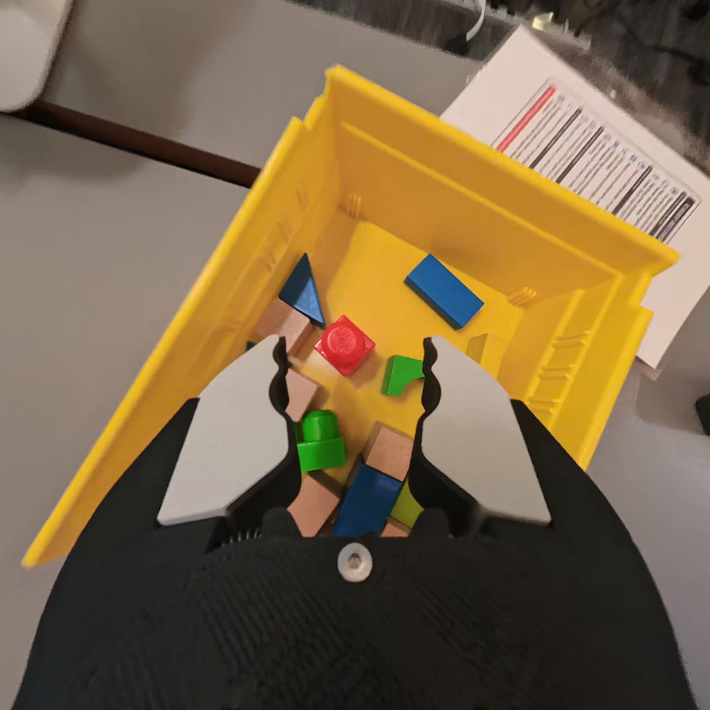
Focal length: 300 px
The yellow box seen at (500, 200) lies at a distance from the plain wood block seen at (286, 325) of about 156 millimetres.
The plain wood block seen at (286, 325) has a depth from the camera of 213 millimetres.
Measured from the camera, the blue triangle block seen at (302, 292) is 217 millimetres away.
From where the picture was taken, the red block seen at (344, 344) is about 176 millimetres away.
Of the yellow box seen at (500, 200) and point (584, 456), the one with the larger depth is the yellow box seen at (500, 200).
